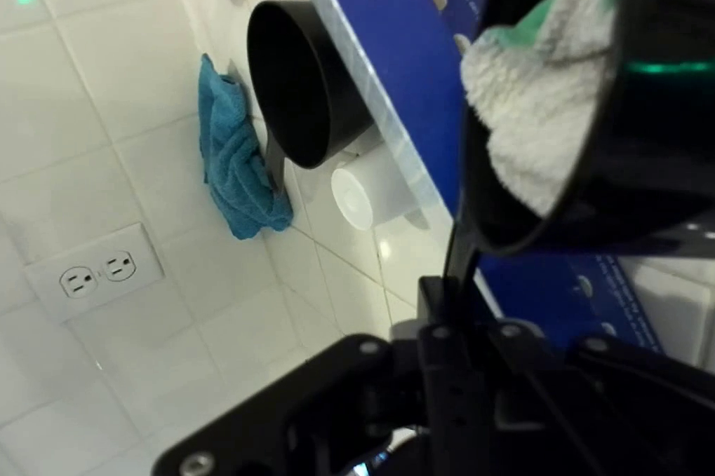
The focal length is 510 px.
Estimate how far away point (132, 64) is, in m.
0.495
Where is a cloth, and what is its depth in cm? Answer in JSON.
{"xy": [252, 207], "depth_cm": 52.9}
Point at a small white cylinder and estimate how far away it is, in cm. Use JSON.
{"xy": [371, 192], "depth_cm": 27.3}
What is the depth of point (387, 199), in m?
0.278
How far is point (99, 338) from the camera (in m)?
0.564
